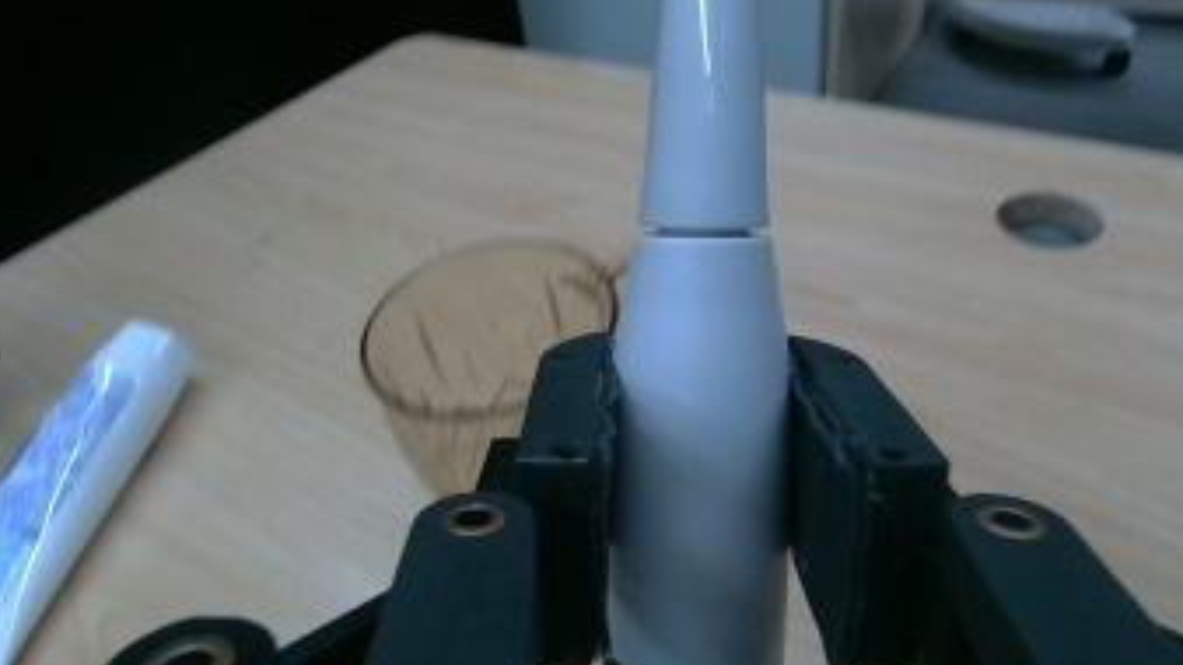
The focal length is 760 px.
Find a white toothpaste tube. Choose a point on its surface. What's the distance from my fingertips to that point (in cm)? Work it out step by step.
Where the fingertips would meet: pixel (688, 393), depth ≈ 11.2 cm
White toothpaste tube: pixel (26, 498), depth ≈ 29.1 cm
Forward = object depth - fingertip depth = 29.1 - 11.2 = 17.9 cm
Right of the fingertips ≈ -24.1 cm
Down from the fingertips ≈ 5.1 cm
Distance = √(forward² + right² + down²) = √(17.9² + (-24.1)² + 5.1²) = 30.5 cm
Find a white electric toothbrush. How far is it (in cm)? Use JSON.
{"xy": [698, 404], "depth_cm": 8.8}
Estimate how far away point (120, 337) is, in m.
0.342
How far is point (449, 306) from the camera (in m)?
0.249
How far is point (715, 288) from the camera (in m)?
0.088
